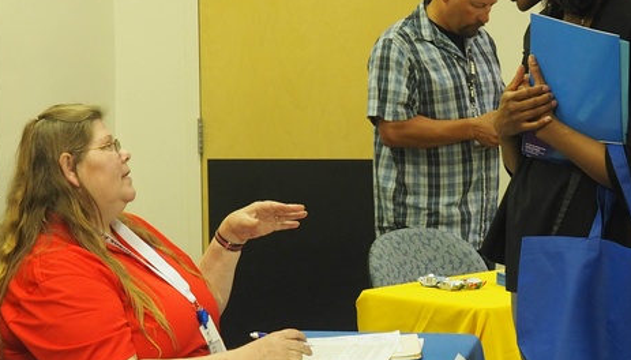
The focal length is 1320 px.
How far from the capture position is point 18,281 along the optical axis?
255cm

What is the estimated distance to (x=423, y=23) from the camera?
408cm

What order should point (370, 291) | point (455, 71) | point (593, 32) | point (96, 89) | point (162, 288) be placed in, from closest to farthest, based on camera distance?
1. point (593, 32)
2. point (162, 288)
3. point (370, 291)
4. point (455, 71)
5. point (96, 89)

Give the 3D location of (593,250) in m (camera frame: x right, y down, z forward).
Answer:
(0.48, 0.12, 2.27)

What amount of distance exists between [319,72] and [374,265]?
6.09 feet

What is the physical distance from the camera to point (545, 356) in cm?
231

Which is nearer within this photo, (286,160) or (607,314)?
(607,314)

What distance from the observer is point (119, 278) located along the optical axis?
2.62m

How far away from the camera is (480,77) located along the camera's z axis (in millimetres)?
4126

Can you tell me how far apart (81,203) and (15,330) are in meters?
0.31

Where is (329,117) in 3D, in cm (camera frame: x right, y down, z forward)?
(5, -25, 525)

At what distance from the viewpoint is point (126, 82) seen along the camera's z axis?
5.32 metres

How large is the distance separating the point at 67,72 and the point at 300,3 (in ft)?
3.30

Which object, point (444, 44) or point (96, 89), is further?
point (96, 89)

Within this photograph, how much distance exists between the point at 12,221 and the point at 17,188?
0.07m

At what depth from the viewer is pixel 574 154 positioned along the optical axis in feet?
7.56

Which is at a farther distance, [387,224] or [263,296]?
[263,296]

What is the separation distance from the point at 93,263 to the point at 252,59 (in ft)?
9.06

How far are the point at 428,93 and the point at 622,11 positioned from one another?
1697 mm

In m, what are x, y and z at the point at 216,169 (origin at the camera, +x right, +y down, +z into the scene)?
(-0.40, -0.04, 5.32)

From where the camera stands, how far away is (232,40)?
528cm

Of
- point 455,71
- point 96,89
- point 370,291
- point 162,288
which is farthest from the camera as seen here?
point 96,89

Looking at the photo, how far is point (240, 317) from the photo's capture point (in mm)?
5393
